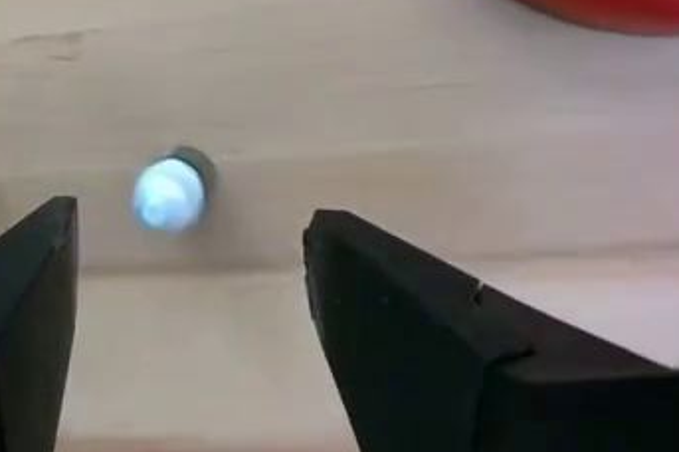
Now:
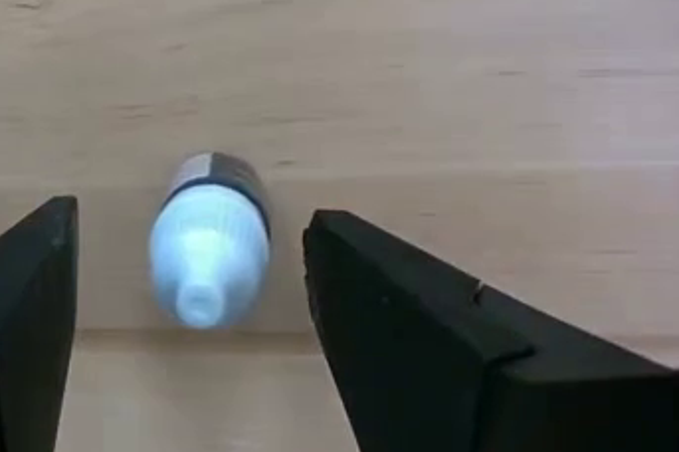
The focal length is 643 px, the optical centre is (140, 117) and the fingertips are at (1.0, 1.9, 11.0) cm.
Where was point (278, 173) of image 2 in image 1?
[224, 157]
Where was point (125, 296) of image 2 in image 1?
[127, 239]
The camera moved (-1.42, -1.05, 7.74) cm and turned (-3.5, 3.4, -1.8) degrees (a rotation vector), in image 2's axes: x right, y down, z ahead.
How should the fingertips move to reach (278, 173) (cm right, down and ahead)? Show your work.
In image 1: (224, 157)
Lens distortion: small
Without the rotation = (224, 157) rotated by (3.5, -3.4, 1.8) degrees = (185, 120)
Disparity in x = 185 - 278 = -93 px
Pixels from centre = 185 - 140 = 45 px
Depth = (focal length × move right - pixels from centre × move ahead) / disparity = (643 × (-1.42) - 45 × 7.74) / (-93) = (-913.06 - 348.3) / (-93) = -1261.36 / (-93) = 13.6 cm
Right of the camera = (x - centre x) × depth / focal length = (278 - 140) × 13.6 / 643 = 2.9 cm
Down from the camera = (y - centre y) × depth / focal length = (173 - 117) × 13.6 / 643 = 1.2 cm
From the fingertips = (right, down, depth) - fingertips = (2.9, 1.2, 13.6) - (1.0, 1.9, 11.0) = (1.9, -0.7, 2.6) cm
Between the fingers? no
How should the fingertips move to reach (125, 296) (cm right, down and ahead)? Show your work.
In image 1: (127, 239)
Lens distortion: small
Without the rotation = (127, 239) rotated by (3.5, -3.4, 1.8) degrees = (86, 198)
Disparity in y = 198 - 296 = -98 px
Pixels from centre = 198 - 117 = 81 px
Depth = (focal length × move down - pixels from centre × move ahead) / disparity = (643 × (-1.05) - 81 × 7.74) / (-98) = (-675.15 - 626.94) / (-98) = -1302.09 / (-98) = 13.3 cm
Right of the camera = (x - centre x) × depth / focal length = (125 - 140) × 13.3 / 643 = -0.3 cm
Down from the camera = (y - centre y) × depth / focal length = (296 - 117) × 13.3 / 643 = 3.7 cm
From the fingertips = (right, down, depth) - fingertips = (-0.3, 3.7, 13.3) - (1.0, 1.9, 11.0) = (-1.3, 1.8, 2.3) cm
Between the fingers? no
